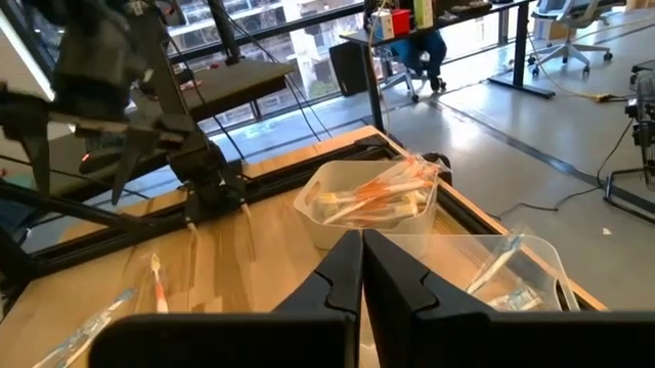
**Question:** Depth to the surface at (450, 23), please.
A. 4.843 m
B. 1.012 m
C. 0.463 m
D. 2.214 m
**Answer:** D.

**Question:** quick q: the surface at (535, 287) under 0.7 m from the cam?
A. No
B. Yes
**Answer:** B.

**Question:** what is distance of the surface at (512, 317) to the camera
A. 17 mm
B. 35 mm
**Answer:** B.

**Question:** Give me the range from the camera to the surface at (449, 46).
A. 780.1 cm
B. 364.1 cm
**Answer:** B.

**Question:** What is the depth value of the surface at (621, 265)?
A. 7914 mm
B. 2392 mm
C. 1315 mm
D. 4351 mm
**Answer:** C.

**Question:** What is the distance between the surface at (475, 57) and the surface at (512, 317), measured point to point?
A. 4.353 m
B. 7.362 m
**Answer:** A.

